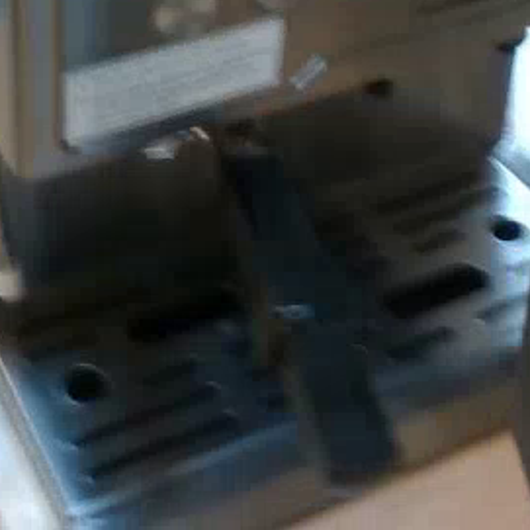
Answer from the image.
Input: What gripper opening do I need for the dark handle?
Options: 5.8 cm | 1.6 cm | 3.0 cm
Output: 3.0 cm
